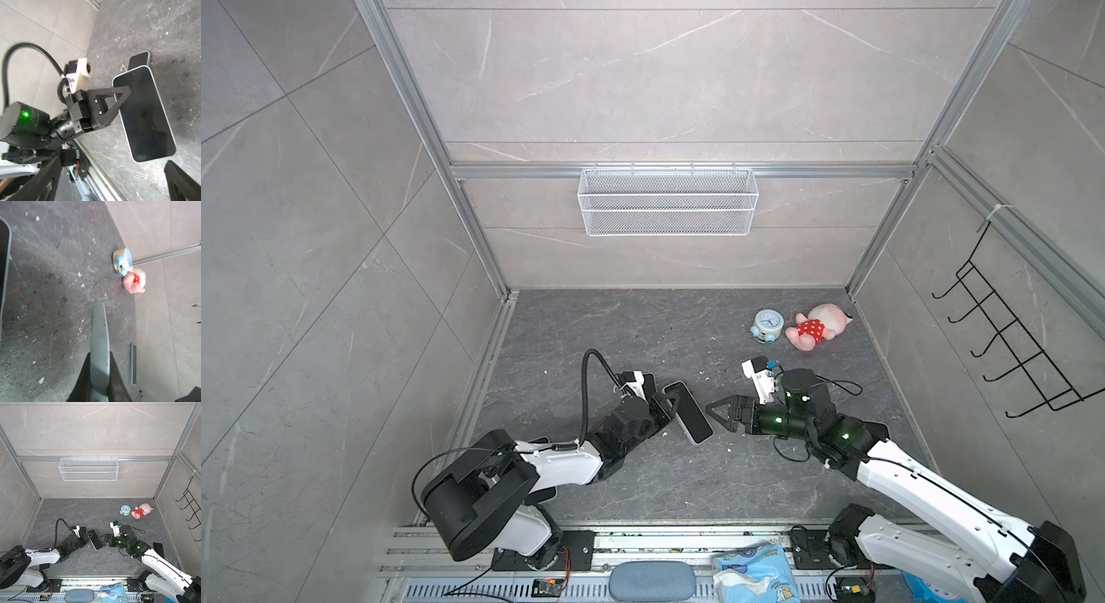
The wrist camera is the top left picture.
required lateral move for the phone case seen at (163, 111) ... right
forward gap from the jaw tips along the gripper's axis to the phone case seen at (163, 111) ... 0.094 m
